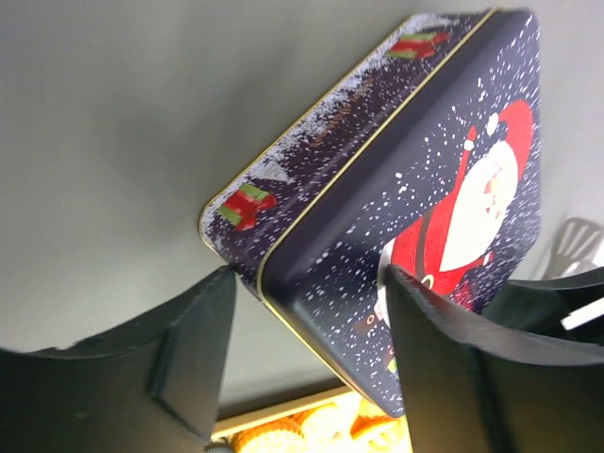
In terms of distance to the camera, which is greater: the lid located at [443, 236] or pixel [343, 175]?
The lid located at [443, 236]
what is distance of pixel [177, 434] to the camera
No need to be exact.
9 centimetres
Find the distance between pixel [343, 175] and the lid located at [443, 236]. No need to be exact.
6 centimetres
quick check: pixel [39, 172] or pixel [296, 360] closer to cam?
Pixel [39, 172]
